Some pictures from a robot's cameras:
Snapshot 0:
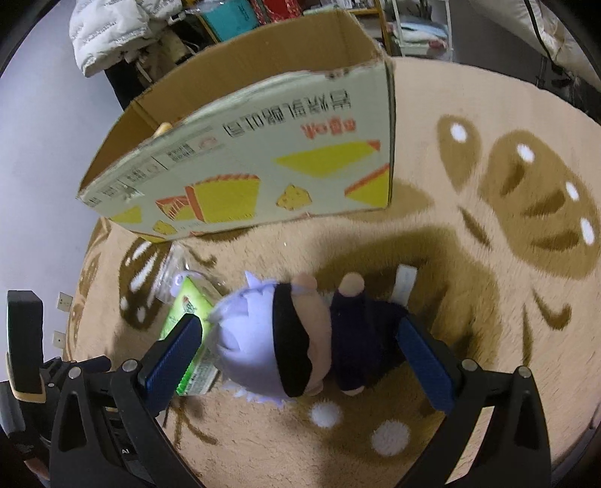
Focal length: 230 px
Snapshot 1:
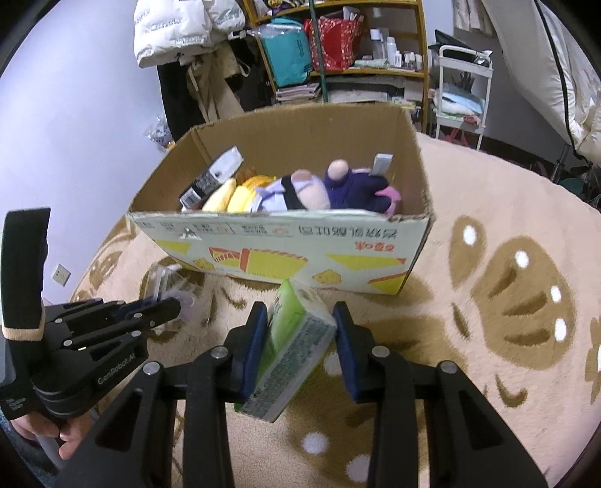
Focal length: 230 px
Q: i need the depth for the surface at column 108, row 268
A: ~0.318 m
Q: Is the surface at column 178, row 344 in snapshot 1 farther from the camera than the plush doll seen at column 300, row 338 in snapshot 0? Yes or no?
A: Yes
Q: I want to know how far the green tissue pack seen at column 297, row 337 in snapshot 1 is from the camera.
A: ~0.087 m
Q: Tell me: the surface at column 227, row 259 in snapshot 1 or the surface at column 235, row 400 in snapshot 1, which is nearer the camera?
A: The surface at column 235, row 400 in snapshot 1
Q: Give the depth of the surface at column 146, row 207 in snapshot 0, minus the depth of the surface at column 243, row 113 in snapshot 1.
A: -0.798 m
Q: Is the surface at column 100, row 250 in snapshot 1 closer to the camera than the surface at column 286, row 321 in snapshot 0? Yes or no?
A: No
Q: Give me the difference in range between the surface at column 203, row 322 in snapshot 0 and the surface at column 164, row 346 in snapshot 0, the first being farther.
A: ~0.049 m
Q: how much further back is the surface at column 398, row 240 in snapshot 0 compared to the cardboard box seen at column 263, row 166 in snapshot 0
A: ~0.030 m
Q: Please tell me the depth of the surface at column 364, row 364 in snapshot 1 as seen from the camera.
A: ~0.070 m
